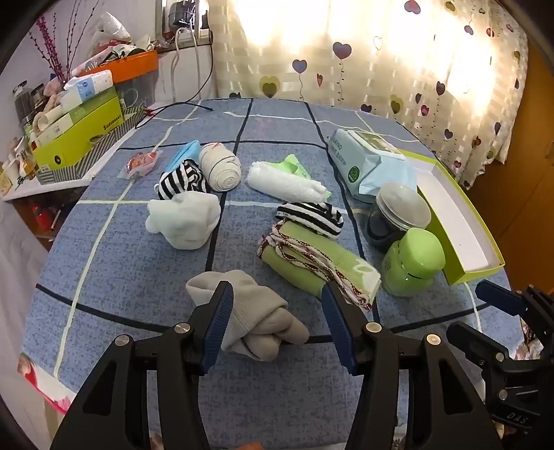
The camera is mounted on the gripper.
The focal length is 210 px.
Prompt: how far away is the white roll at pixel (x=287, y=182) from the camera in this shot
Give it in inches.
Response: roughly 9.3 inches

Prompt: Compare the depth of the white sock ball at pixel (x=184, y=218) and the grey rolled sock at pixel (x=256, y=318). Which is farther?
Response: the white sock ball

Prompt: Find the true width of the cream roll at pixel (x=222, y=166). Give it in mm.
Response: roughly 50 millimeters

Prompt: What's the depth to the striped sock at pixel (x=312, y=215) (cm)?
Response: roughly 19.7 centimeters

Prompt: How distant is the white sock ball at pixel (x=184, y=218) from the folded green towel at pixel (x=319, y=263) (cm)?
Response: roughly 13.2 centimeters

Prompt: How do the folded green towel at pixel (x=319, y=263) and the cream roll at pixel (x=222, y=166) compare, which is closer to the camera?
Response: the folded green towel

